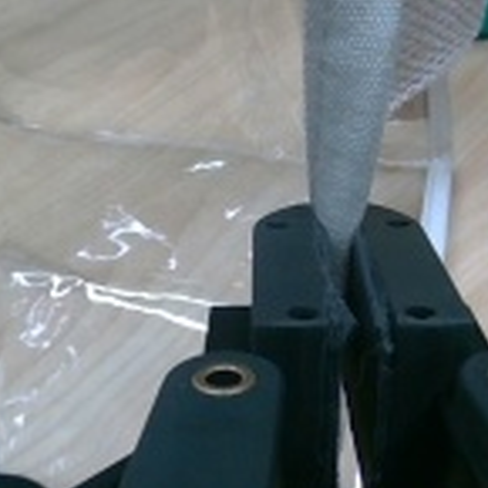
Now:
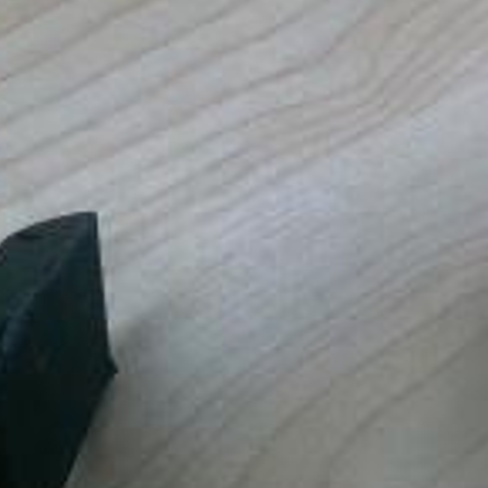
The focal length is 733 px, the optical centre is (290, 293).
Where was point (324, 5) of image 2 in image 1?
[71, 414]
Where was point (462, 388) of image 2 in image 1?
out of view
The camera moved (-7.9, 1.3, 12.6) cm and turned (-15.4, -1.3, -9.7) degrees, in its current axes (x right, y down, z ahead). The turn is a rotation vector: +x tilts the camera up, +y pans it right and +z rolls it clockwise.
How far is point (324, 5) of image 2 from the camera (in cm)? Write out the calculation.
In image 1: (71, 414)
Lens distortion: small
Corrected for the turn = (71, 414) rotated by (15.4, 1.3, 9.7) degrees = (89, 179)
Shift in x = 89 - 324 = -235 px
Pixels from centre = 89 - 290 = -201 px
Depth = (focal length * move right - pixels from centre * move ahead) / shift = (733 * (-7.9) - (-201) * 12.6) / (-235) = (-5790.7 - (-2532.6)) / (-235) = -3258.1 / (-235) = 13.9 cm
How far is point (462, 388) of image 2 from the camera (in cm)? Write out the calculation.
In image 1: out of view, so can't triangulate
Depth ~ 10.6 cm
